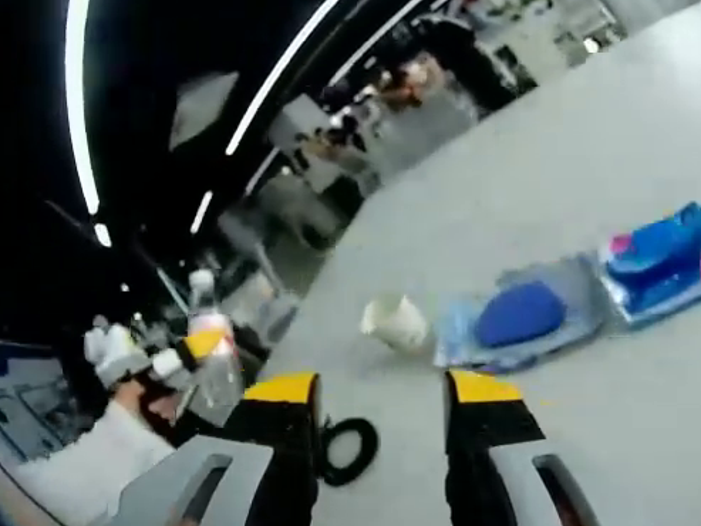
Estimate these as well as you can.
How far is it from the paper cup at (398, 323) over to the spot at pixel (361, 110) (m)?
About 3.62 metres.
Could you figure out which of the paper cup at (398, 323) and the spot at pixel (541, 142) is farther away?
The spot at pixel (541, 142).
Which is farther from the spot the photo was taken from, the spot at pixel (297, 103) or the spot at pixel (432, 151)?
The spot at pixel (297, 103).
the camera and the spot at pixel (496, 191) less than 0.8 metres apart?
Yes.
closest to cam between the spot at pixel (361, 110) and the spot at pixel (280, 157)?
The spot at pixel (361, 110).
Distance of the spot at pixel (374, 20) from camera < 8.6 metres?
Yes.
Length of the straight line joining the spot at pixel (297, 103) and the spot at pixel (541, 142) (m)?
About 4.56 metres.
